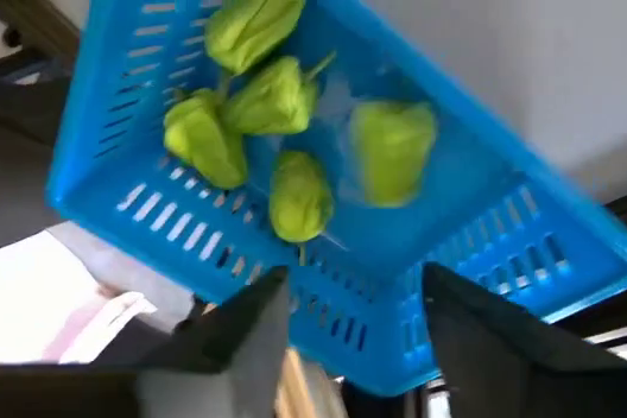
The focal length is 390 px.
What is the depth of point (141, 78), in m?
0.128
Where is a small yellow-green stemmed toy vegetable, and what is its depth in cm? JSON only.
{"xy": [393, 128], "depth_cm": 13.5}
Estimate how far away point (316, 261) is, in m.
0.191
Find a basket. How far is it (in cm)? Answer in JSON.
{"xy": [499, 221], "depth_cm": 16.0}
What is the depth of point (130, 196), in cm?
15.2
